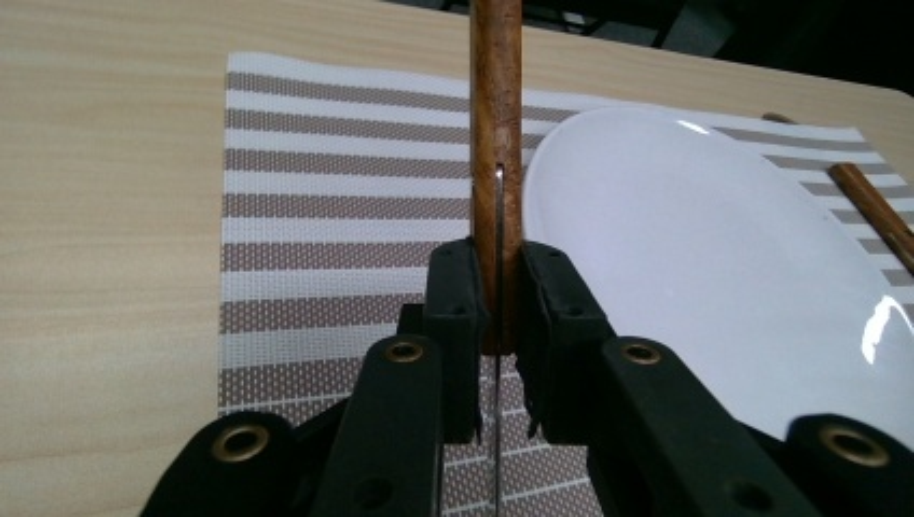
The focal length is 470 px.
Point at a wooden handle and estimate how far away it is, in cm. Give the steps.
Pixel: (483, 156)
Endpoints: (473, 177), (520, 177)
Apparent span = 520 − 473 = 47 px
Real span ≈ 1.0 cm
Distance from the camera = focal length × real span / apparent span = 470 × 1.0 / 47 = 10.0 cm
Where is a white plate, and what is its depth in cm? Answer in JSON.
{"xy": [725, 268], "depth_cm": 22.4}
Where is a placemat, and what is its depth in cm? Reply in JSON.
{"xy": [348, 136], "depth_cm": 20.5}
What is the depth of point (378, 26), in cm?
25.7
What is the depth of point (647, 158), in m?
0.247
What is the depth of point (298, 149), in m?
0.193
